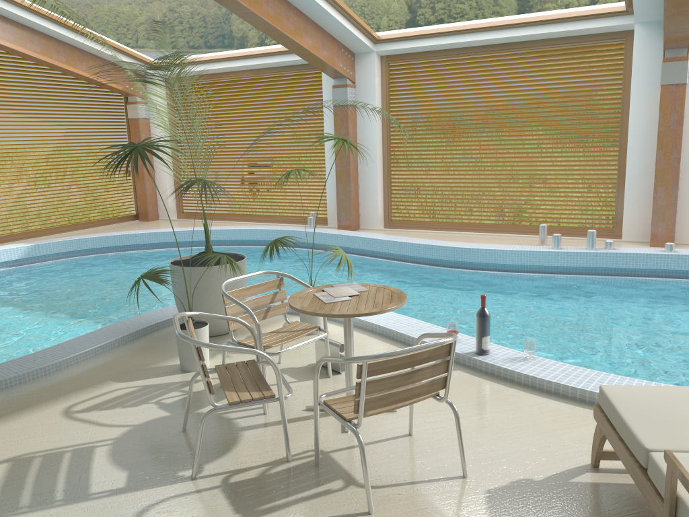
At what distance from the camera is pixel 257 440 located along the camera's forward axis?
11.0 feet

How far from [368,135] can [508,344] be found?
5.88 meters

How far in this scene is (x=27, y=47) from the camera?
1029 cm

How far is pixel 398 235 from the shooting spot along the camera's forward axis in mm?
10092

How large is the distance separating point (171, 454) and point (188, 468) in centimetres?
20

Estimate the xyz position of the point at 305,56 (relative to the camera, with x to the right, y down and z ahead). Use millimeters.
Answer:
(-612, -3133, 9278)

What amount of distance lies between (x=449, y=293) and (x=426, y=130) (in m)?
4.11

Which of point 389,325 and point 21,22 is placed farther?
point 21,22

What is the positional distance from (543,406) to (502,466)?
0.77m

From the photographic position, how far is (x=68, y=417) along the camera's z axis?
3.70 meters

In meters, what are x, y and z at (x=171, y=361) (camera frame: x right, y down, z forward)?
(-1.33, 0.79, 4.61)

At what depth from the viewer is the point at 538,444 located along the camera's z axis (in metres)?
3.20

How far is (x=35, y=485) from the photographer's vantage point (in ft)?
9.76

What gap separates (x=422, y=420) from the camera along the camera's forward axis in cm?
351

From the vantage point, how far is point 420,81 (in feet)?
33.8

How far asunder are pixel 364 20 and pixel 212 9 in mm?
4433

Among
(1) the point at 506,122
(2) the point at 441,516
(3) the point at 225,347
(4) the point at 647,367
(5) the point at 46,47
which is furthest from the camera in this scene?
(5) the point at 46,47

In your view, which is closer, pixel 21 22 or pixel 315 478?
pixel 315 478

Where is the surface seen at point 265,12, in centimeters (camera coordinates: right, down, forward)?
(-106, -329, 799)

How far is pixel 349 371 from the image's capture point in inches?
141

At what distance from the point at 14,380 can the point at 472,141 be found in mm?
7919

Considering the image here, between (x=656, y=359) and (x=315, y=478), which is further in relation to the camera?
(x=656, y=359)

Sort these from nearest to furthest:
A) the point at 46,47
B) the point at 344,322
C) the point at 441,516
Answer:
1. the point at 441,516
2. the point at 344,322
3. the point at 46,47
